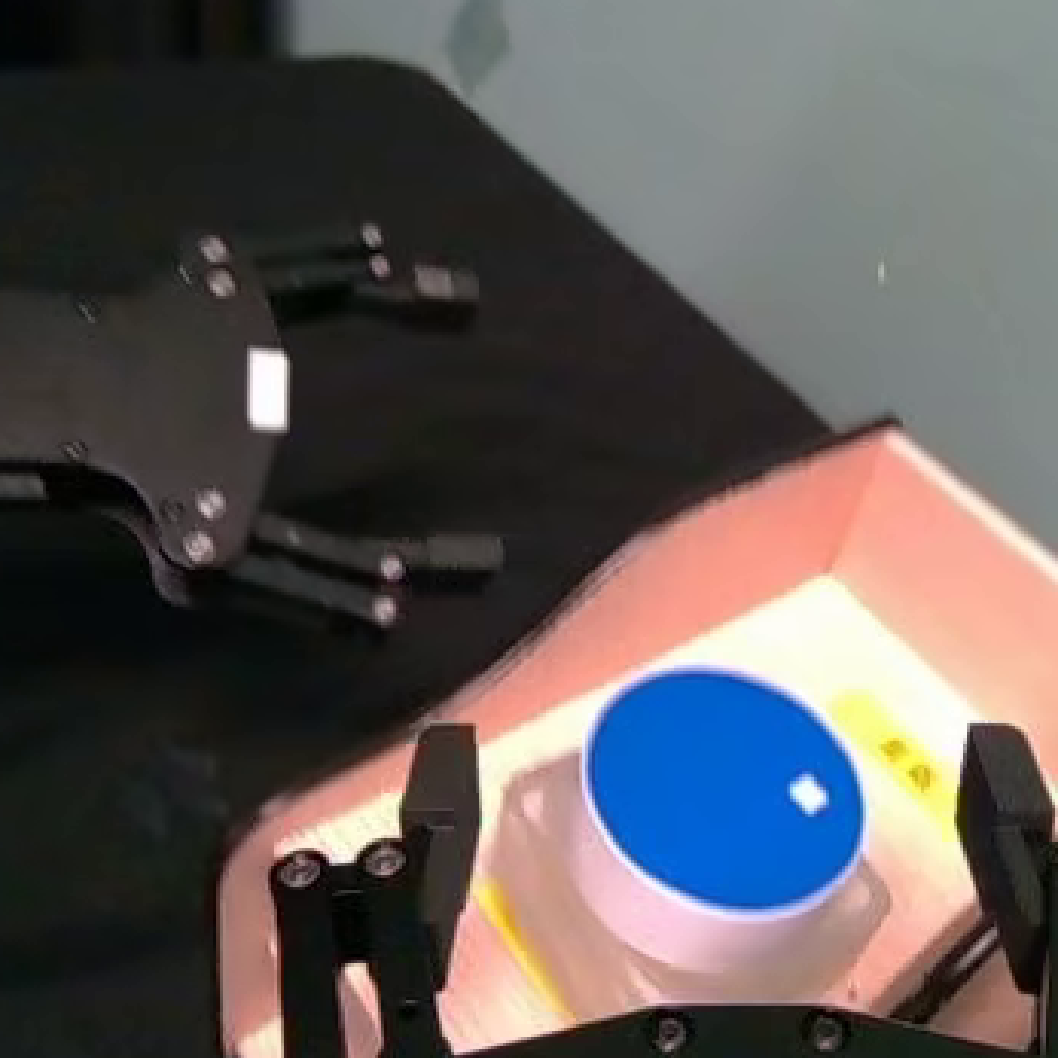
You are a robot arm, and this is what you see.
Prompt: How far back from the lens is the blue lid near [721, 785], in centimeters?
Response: roughly 21.7 cm

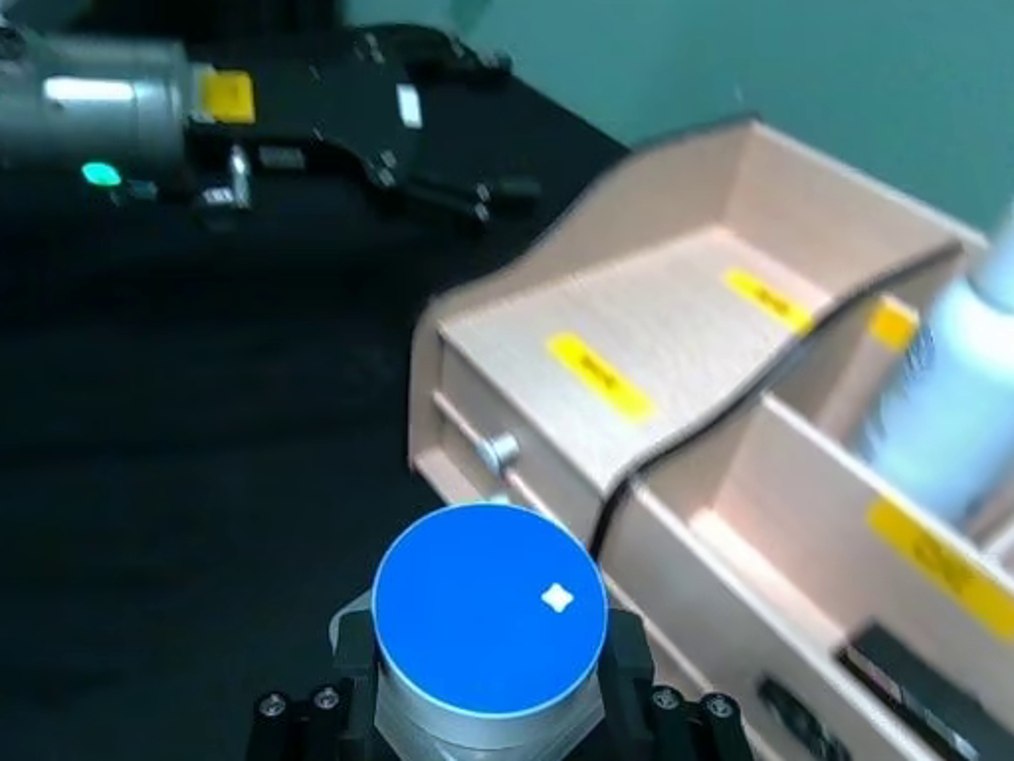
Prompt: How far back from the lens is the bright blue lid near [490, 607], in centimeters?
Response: roughly 15.5 cm

